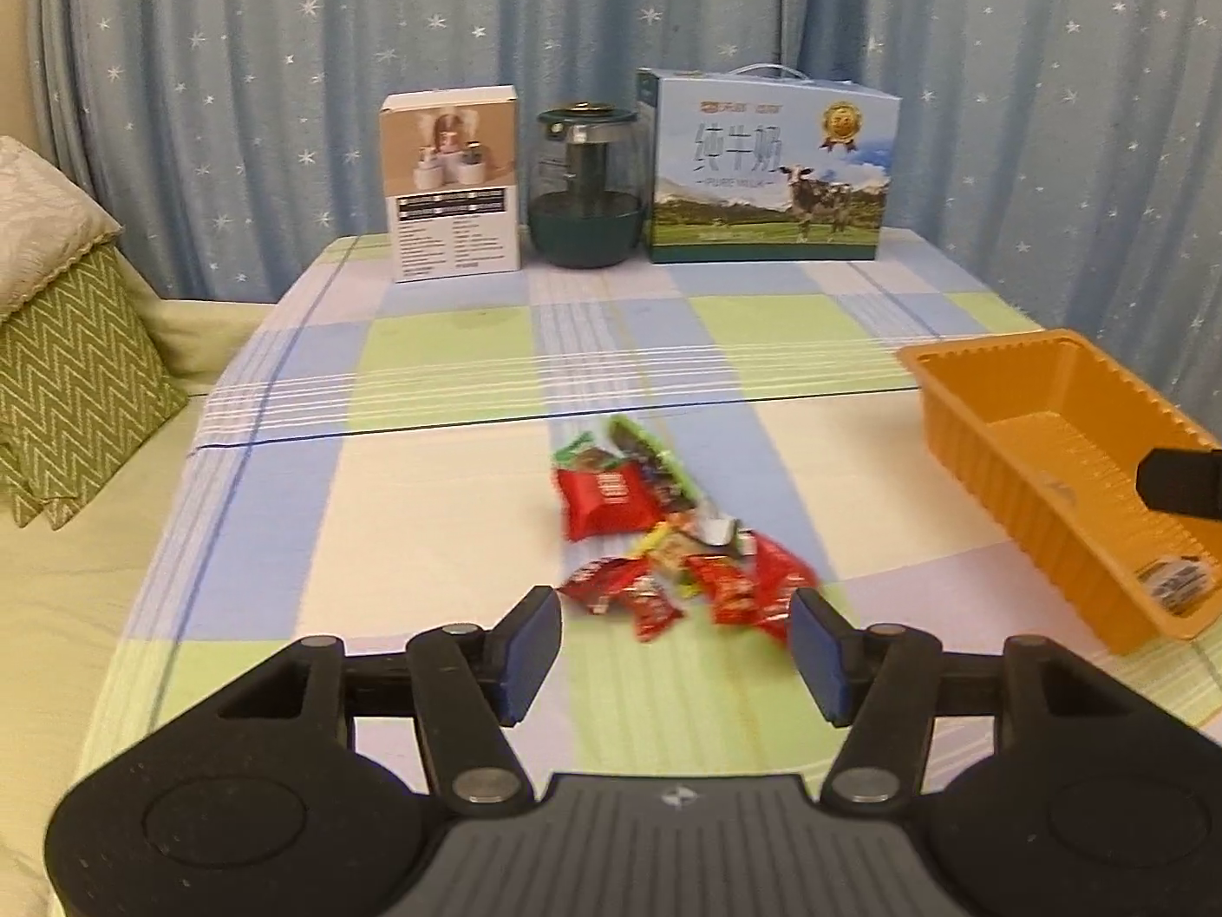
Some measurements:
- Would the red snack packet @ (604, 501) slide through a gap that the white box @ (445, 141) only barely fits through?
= yes
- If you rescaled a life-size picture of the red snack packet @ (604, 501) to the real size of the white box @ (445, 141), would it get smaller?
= no
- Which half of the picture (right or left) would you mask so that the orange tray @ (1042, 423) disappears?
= right
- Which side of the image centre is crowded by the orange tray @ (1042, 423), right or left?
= right
